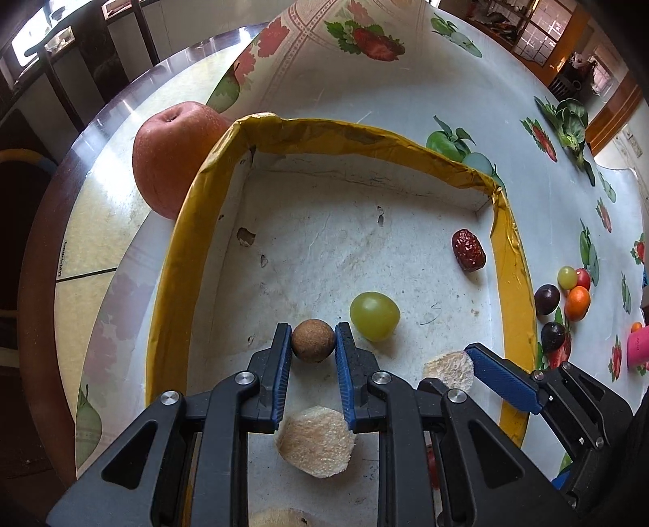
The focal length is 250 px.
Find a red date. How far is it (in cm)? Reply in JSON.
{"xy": [468, 250], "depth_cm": 13.9}
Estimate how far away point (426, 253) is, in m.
0.152
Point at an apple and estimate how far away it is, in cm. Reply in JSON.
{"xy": [175, 158], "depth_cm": 10.6}
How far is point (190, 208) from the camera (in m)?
0.095
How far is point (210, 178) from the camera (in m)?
0.103
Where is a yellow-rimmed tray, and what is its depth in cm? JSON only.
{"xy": [515, 279], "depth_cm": 12.2}
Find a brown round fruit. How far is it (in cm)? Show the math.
Position in the image: (313, 339)
Edges: (313, 318), (313, 363)
Size in the image = 363 - 318 = 45 px
Real size ≈ 2.1 cm
Distance = focal length × real size / size in the image = 250 × 2.1 / 45 = 11.7 cm
